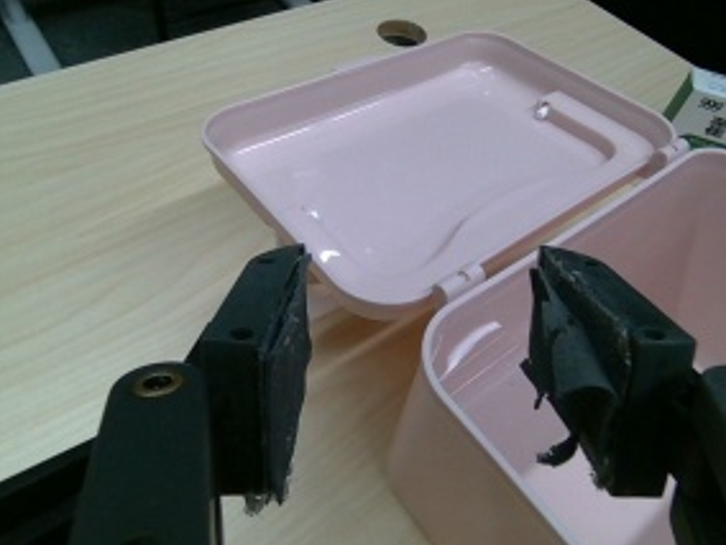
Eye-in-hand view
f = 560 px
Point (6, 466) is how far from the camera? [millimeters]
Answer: Approx. 272 millimeters
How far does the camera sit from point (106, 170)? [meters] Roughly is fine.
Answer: Approx. 0.39 meters
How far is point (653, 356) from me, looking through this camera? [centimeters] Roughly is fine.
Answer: Approx. 7 centimeters
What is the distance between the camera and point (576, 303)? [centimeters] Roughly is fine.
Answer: Approx. 9 centimeters
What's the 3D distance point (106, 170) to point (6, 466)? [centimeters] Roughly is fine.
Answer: Approx. 21 centimeters
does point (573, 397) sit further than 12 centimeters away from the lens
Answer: No
